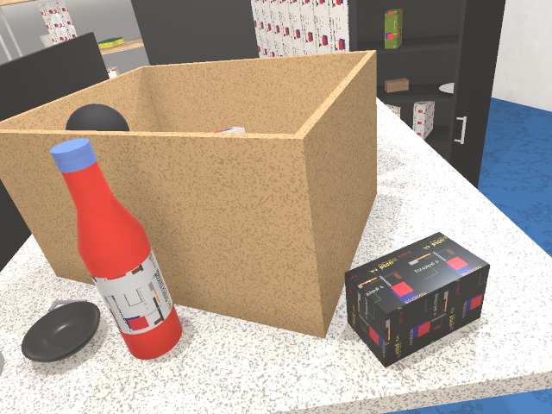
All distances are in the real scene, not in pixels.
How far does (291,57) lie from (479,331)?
418 mm

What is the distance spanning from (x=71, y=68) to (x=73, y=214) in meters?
1.092

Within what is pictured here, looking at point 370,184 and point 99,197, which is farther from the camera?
point 370,184

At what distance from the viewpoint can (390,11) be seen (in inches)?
70.59

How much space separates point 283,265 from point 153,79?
0.462 meters

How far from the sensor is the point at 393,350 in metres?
0.351

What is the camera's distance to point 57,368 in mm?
413

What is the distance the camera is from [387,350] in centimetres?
34.7

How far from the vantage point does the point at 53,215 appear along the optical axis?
47.0 centimetres

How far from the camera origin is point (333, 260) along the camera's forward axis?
400mm

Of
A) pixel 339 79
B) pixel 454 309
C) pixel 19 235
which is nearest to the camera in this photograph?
pixel 454 309

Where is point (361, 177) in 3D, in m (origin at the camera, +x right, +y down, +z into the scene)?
(0.111, -0.038, 0.498)

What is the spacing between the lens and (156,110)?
0.697 metres

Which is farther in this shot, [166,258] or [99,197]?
[166,258]

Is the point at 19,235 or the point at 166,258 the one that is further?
the point at 19,235

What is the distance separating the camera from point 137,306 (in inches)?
14.54

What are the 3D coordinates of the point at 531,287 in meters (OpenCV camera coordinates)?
(0.276, 0.087, 0.416)

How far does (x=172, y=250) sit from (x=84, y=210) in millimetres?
112

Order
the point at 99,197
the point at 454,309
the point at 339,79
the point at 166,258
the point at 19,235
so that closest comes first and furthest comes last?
the point at 99,197 < the point at 454,309 < the point at 166,258 < the point at 339,79 < the point at 19,235

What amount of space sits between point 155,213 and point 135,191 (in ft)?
0.097

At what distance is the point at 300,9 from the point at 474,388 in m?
0.627

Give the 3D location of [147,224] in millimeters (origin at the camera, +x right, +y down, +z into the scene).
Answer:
(-136, 19, 408)

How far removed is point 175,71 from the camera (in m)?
0.637
